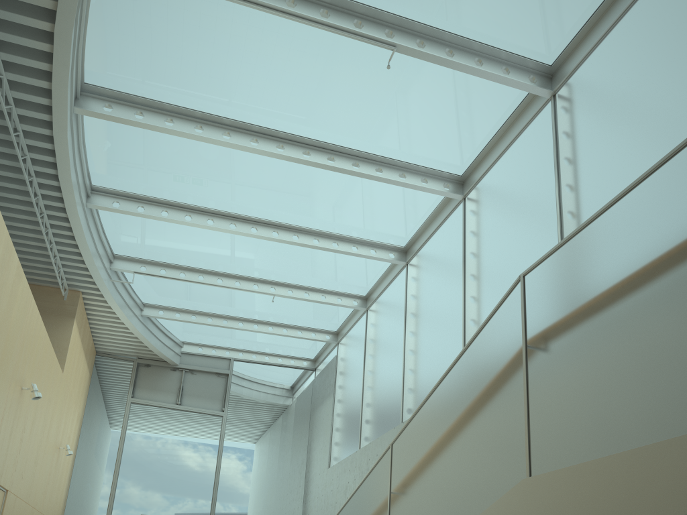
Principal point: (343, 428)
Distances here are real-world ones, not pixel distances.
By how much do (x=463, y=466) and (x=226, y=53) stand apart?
187 inches

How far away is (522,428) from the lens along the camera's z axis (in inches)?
101

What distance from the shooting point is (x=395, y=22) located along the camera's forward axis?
506 centimetres

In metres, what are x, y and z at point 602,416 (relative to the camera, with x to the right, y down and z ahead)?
(0.96, -0.04, 2.11)

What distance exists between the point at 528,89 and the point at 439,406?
3.98 m

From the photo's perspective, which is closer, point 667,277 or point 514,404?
point 667,277

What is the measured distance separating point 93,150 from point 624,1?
5.62 metres

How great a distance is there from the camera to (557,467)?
2306mm

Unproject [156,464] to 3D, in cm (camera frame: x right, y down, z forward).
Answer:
(-385, 75, 1174)

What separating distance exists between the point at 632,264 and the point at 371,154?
5.37 metres

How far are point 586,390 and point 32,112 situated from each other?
19.3ft

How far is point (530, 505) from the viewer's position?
2.41 m

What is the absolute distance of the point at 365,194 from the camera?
24.4 feet

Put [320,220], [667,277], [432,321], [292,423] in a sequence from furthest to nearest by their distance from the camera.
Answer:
[292,423]
[320,220]
[432,321]
[667,277]

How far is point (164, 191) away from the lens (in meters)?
7.41

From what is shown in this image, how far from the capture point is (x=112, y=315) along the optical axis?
10048 millimetres

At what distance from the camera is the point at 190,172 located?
23.1 feet

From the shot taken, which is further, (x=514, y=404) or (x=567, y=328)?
(x=514, y=404)

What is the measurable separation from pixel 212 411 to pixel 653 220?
36.3 feet

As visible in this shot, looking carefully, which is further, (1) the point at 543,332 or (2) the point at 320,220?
(2) the point at 320,220

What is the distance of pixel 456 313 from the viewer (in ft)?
22.6

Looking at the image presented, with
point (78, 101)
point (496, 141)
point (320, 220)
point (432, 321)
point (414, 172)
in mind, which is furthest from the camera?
point (320, 220)

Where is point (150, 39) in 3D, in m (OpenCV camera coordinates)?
(-1.77, -3.58, 5.24)
